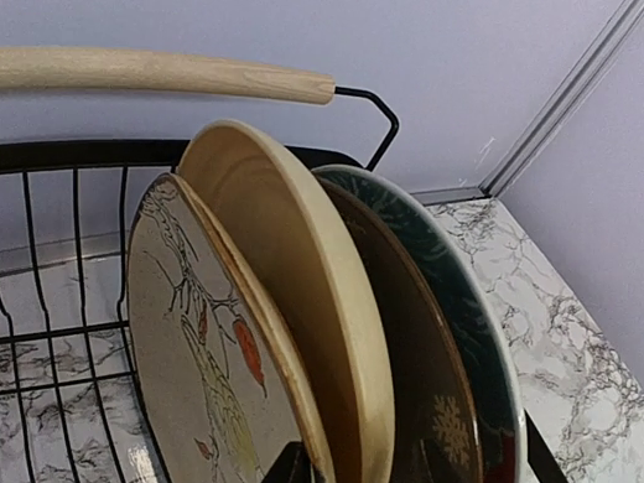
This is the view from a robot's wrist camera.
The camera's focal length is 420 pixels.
Operator: Determine whether point <533, 222> or point <87, 4> is closer to the camera.
Robot: point <87, 4>
Operator: So how far is point <581, 213> from point <87, 4> in m? Digits only.
Robot: 0.689
Operator: Please tell me the depth of point <119, 209> as seen from the camera. Report lengths in m. Digits only.
Robot: 0.306
Operator: Of point <581, 213> and point <382, 169>, which has the smaller depth?
Robot: point <382, 169>
Operator: Is point <574, 430> further away from the camera than point <448, 123>?
Robot: No.
